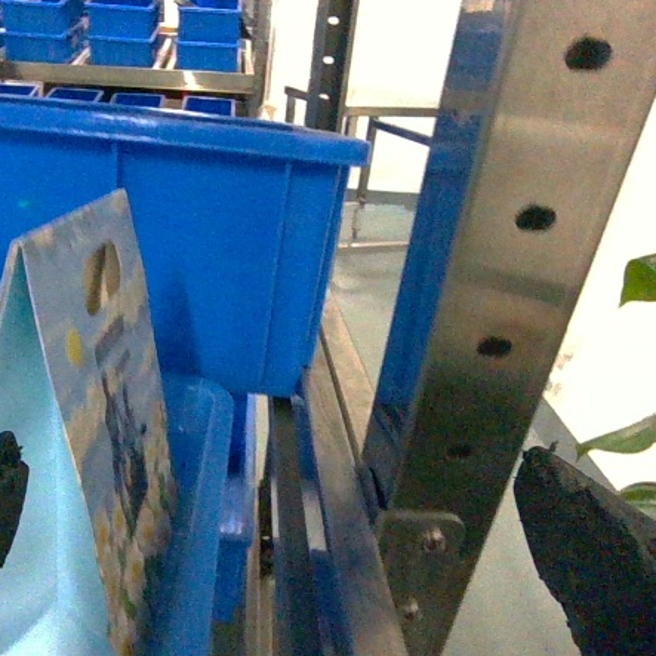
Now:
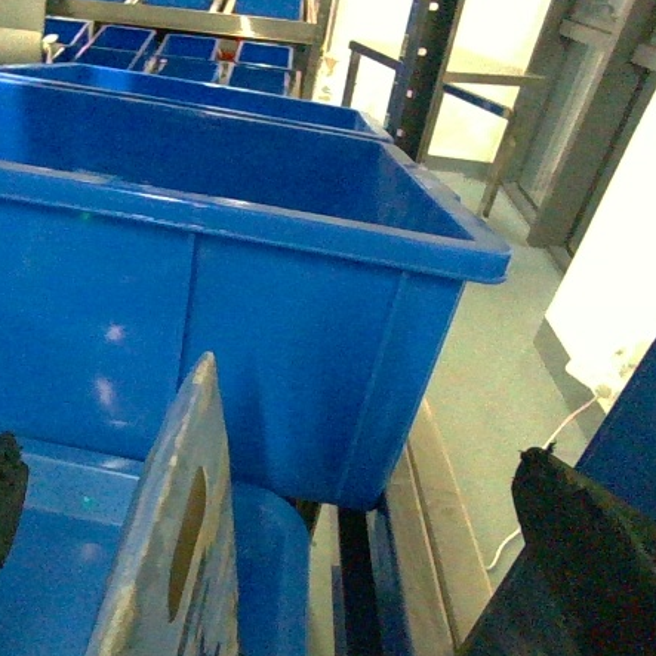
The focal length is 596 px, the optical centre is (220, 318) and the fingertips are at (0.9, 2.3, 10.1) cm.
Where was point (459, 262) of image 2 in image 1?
[330, 150]
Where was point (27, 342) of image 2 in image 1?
out of view
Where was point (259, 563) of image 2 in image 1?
[193, 435]
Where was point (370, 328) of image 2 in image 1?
[269, 219]
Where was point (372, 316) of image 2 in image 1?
[269, 208]
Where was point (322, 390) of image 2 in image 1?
[236, 278]
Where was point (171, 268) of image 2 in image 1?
[101, 181]
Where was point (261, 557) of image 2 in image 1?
[194, 430]
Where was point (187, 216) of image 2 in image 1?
[110, 128]
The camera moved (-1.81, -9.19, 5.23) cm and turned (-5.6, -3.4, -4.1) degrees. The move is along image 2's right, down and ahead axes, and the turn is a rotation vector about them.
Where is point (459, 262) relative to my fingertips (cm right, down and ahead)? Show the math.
Match in image 1: (330, 150)
Lens distortion: small
Corrected for the turn = (330, 150) rotated by (5.6, 3.4, 4.1) degrees = (386, 92)
Parallax in y = 92 - 262 = -170 px
Pixels from centre = 92 - 318 = -226 px
Depth = (focal length * move down - pixels from centre * move ahead) / parallax = (596 * (-9.19) - (-226) * 5.23) / (-170) = (-5477.24 - (-1181.98)) / (-170) = -4295.26 / (-170) = 25.3 cm
Right of the camera = (x - centre x) * depth / focal length = (459 - 220) * 25.3 / 596 = 10.1 cm
Down from the camera = (y - centre y) * depth / focal length = (262 - 318) * 25.3 / 596 = -2.4 cm
From the fingertips = (right, down, depth) - fingertips = (10.1, -2.4, 25.3) - (0.9, 2.3, 10.1) = (9.2, -4.7, 15.2) cm
Between the fingers? no
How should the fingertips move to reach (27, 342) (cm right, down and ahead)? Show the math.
Match in image 1: out of view, so can't triangulate
Depth: about 29.5 cm
Right of the camera = (x - centre x) * depth / focal length = (27 - 220) * 29.5 / 596 = -9.6 cm
Down from the camera = (y - centre y) * depth / focal length = (342 - 318) * 29.5 / 596 = 1.2 cm
From the fingertips = (right, down, depth) - fingertips = (-9.6, 1.2, 29.5) - (0.9, 2.3, 10.1) = (-10.5, -1.1, 19.4) cm
Between the fingers? no
